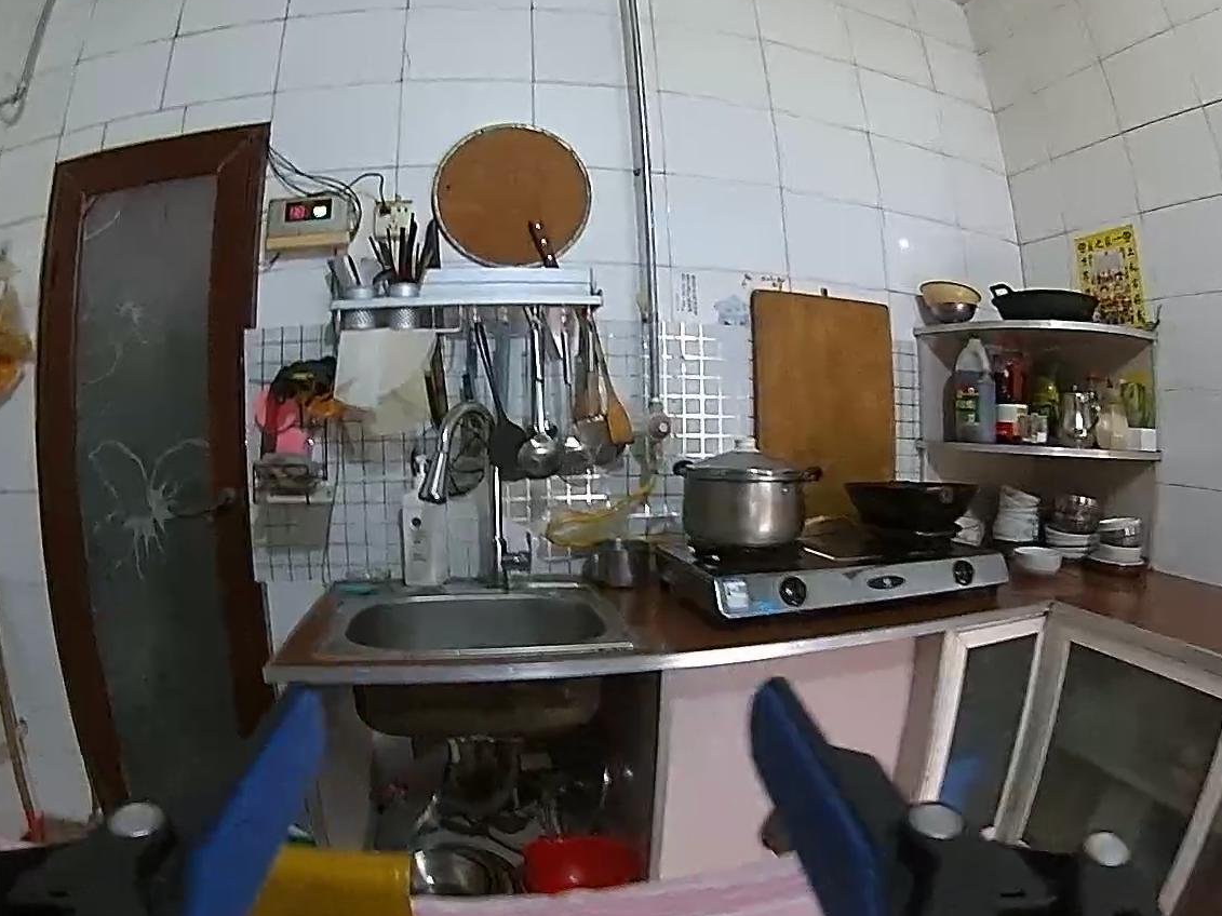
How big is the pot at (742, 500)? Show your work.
Actual span ≈ 23.1 cm
Edges: (683, 502), (803, 496)
Apparent span = √((803 − 683)² + (502 − 496)²) = 120 px
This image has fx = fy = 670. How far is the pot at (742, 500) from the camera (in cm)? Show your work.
Distance = focal length × actual span / apparent span = 670 × 23.1 / 120 = 129.0 cm
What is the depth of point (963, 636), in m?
1.078
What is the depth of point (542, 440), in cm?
138.8
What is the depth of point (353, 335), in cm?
130.7
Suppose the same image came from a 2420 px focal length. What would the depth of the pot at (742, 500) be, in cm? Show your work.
Distance = focal length × actual span / apparent span = 2420 × 23.1 / 120 = 465.9 cm
